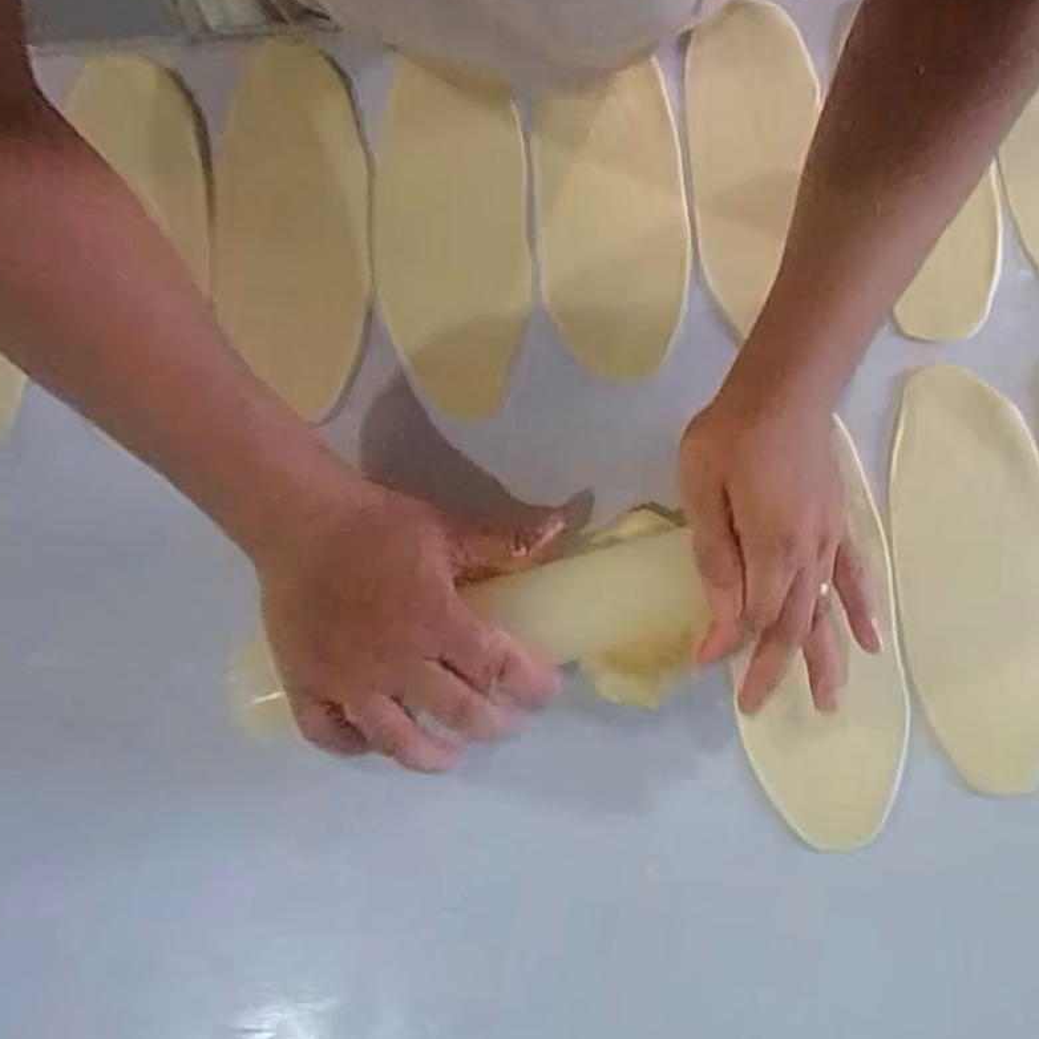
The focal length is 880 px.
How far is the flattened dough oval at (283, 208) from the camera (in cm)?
51.0
